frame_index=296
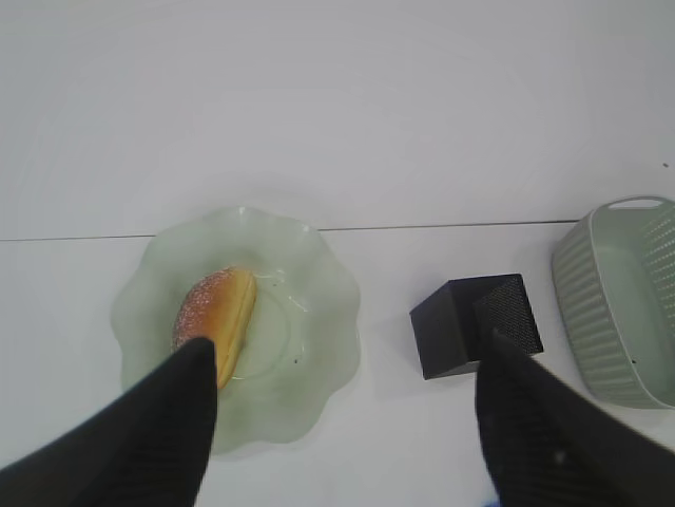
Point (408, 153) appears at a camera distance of 0.639 m.
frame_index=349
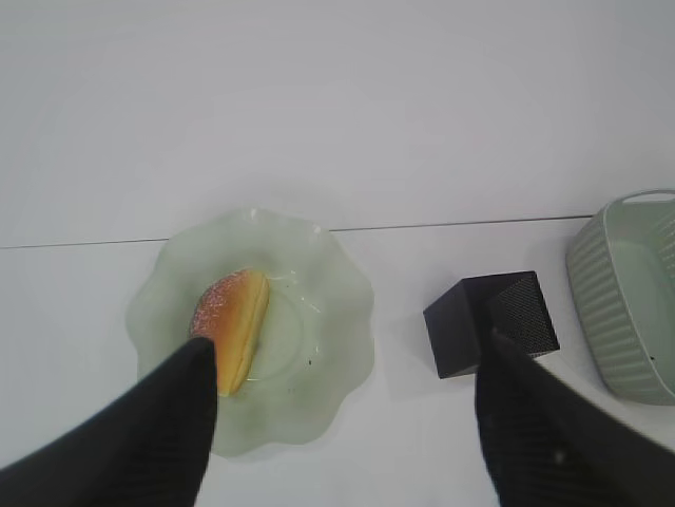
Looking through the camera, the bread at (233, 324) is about 0.455 m away.
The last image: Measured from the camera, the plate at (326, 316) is 0.521 m away.
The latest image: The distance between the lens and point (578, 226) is 0.634 m.
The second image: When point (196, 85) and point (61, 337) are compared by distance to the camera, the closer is point (61, 337).
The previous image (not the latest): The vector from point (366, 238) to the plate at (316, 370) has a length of 0.164 m.
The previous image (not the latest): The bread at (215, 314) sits 0.453 m from the camera.
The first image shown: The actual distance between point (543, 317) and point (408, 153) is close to 0.247 m.
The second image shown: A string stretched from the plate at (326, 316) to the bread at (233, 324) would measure 0.104 m.
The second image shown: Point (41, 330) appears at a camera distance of 0.483 m.
